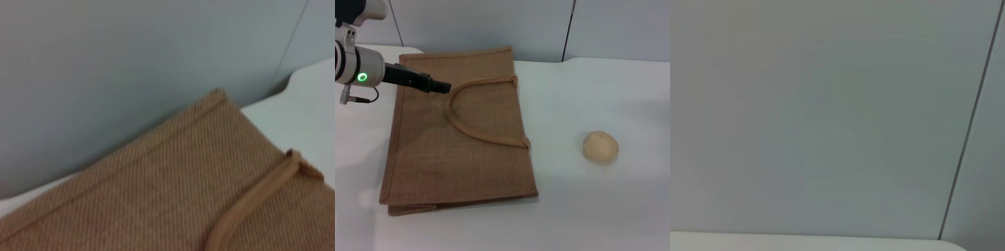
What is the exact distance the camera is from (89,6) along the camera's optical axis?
24.5 cm

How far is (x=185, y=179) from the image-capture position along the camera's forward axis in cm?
27.9

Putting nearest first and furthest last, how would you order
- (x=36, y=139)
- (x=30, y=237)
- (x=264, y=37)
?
1. (x=30, y=237)
2. (x=36, y=139)
3. (x=264, y=37)

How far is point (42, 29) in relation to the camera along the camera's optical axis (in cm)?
23.5

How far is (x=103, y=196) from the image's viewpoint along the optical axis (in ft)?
0.845

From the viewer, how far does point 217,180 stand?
0.284m

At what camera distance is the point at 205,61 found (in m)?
0.356

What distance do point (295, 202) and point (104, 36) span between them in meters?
0.180

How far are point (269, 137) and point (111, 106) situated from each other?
15.3 cm

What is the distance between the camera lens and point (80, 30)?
0.826 ft

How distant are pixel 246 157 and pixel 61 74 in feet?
0.492

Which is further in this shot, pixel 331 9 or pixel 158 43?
pixel 331 9

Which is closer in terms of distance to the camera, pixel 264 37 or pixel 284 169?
pixel 284 169

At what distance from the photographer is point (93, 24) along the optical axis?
10.02 inches

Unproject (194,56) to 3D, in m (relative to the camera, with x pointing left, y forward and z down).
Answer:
(-0.024, 0.342, -0.060)

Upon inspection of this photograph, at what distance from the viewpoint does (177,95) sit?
35.8 cm

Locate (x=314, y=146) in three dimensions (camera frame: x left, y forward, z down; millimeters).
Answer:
(-135, 369, 20)

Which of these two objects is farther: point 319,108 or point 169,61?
point 319,108

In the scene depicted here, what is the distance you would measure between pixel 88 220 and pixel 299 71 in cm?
32.1

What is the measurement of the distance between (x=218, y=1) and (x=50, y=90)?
5.92 inches

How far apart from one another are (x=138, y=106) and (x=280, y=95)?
0.556ft

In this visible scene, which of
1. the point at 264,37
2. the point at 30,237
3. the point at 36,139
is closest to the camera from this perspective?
the point at 30,237

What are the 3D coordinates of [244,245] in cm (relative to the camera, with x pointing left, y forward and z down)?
(-5.0, 25.7, 7.8)
